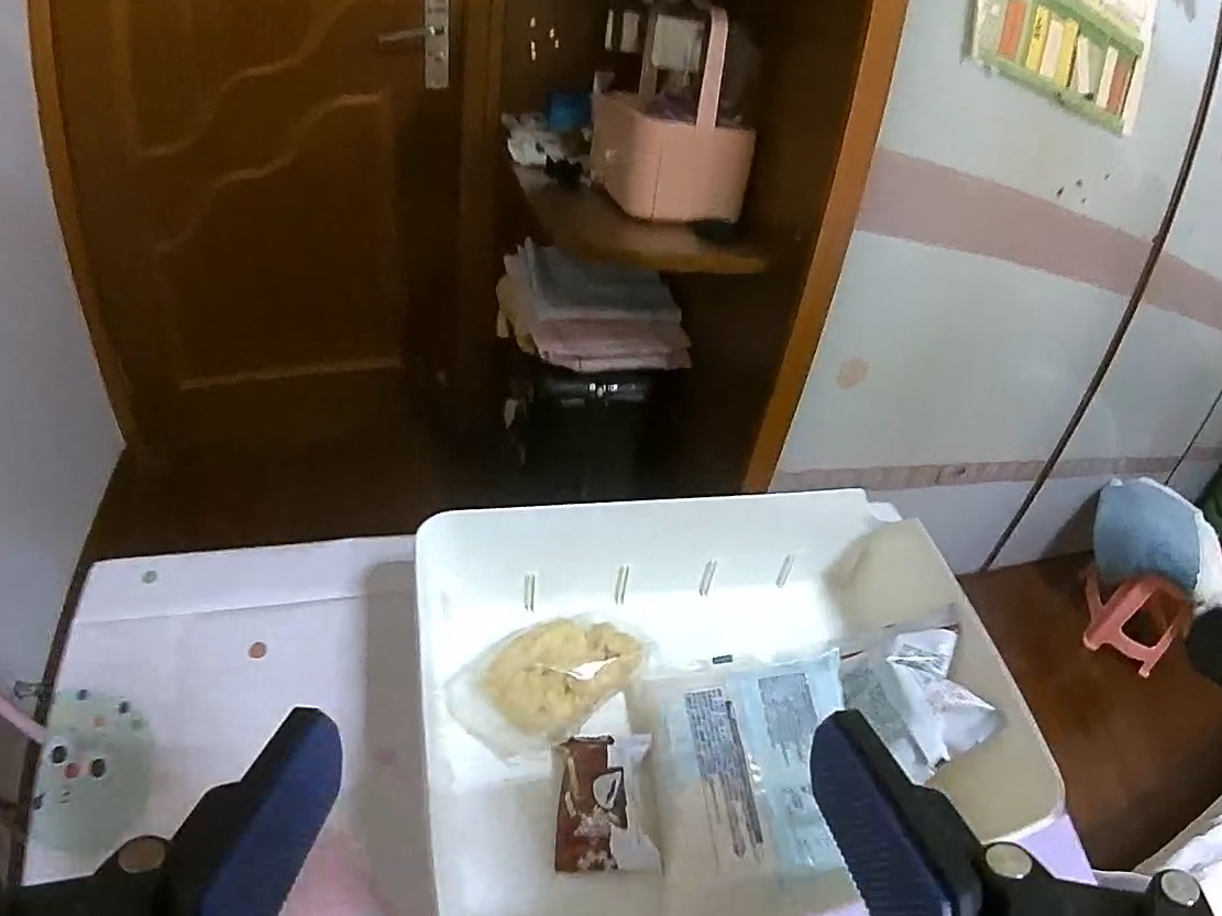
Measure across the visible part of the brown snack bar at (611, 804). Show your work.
Physical span ≈ 4.4 cm
Opposite edges: (558, 806), (643, 803)
Apparent span = √((643 − 558)² + (806 − 803)²) = 85 px
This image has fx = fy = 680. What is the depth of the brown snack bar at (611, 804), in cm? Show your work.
Depth = focal length × physical span ÷ apparent span = 680 × 4.4 ÷ 85 = 35.2 cm
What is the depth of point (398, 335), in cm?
139.6
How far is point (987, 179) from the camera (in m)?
0.691
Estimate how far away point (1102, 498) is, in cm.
124.9
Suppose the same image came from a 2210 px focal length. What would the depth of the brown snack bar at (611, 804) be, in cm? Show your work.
Depth = focal length × physical span ÷ apparent span = 2210 × 4.4 ÷ 85 = 114.4 cm
